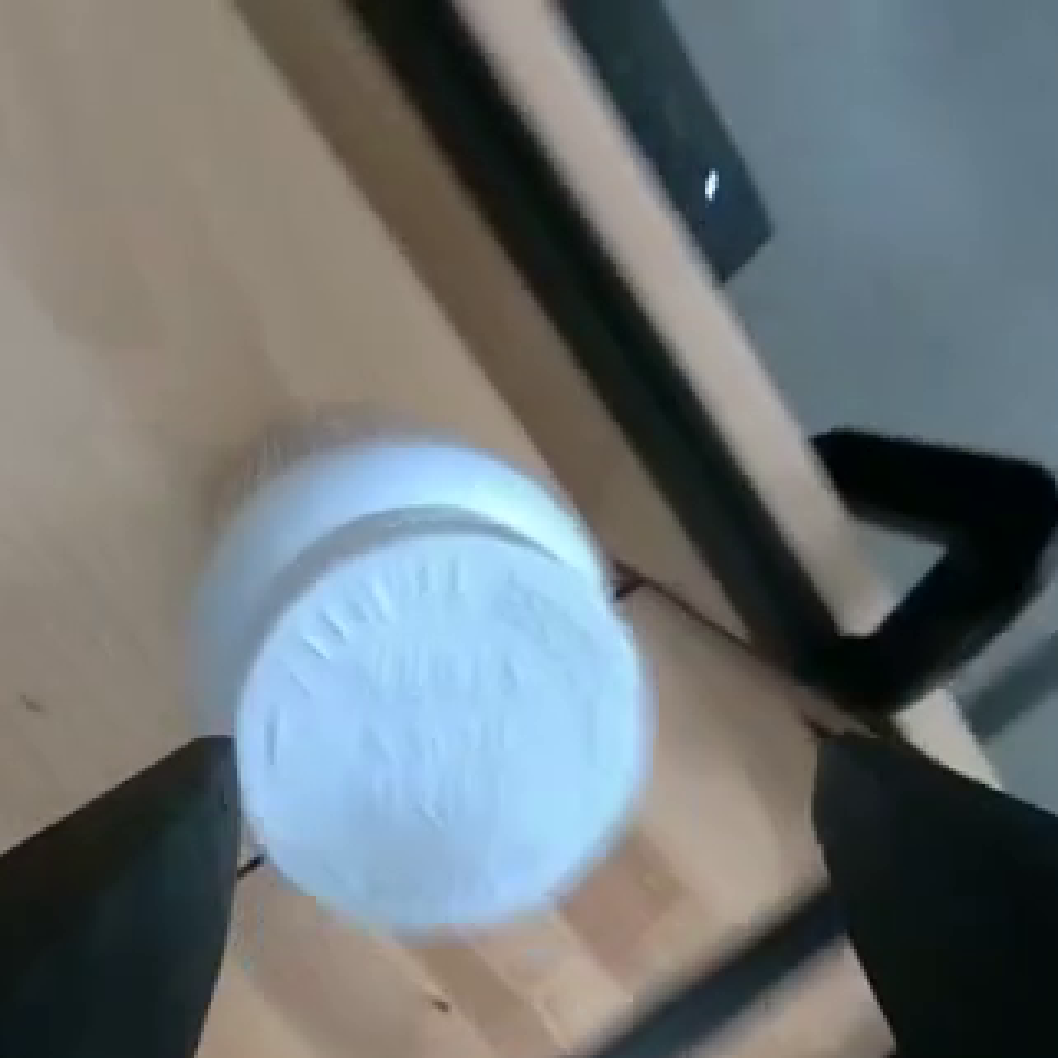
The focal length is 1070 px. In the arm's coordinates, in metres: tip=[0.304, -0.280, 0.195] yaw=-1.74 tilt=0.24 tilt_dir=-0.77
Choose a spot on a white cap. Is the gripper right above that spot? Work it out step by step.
White cap: pixel (423, 723)
Where the gripper would land: (501, 704)
Offset right in the image ≈ -0.010 m
Offset up in the image ≈ -0.003 m
Image right, in the arm's axes = (cos(yaw), sin(yaw)) = (cos(-1.74), sin(-1.74)) = (-0.168, -0.986)
Image up, in the arm's axes = (-sin(yaw), cos(yaw)) = (0.986, -0.168)
Move = offset right · image right + offset up · image up = -0.010 · (-0.168, -0.986) + (-0.003) · (0.986, -0.168) = (-0.001, 0.010) m
Goal = tip + move = (0.304, -0.280) + (-0.001, 0.010) = (0.303, -0.270) m
Distance to move = √((-0.001)² + 0.010²) = 0.010 m
Lined up (within 0.02 m)? 0.010 < 0.02, so yes
